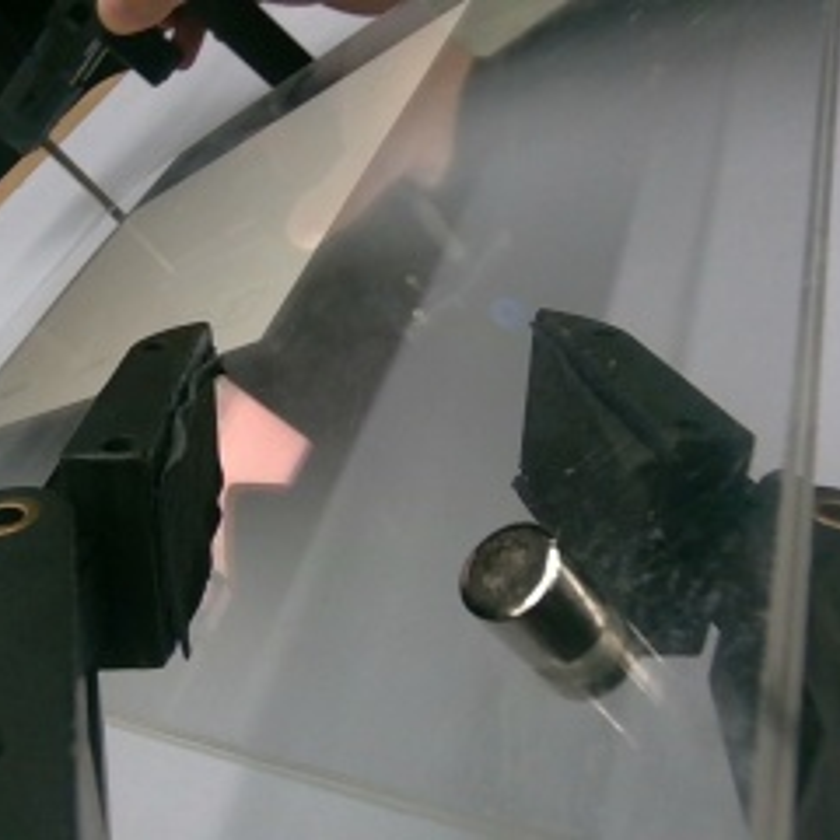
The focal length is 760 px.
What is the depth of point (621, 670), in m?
0.082
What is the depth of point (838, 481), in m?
0.151
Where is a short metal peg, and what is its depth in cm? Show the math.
Pixel: (551, 610)
Endpoints: (482, 543), (620, 681)
Apparent span = √((620 − 482)² + (681 − 543)²) = 195 px
True span ≈ 2.2 cm
Depth = focal length × true span / apparent span = 760 × 2.2 / 195 = 8.6 cm
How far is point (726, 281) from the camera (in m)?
0.196
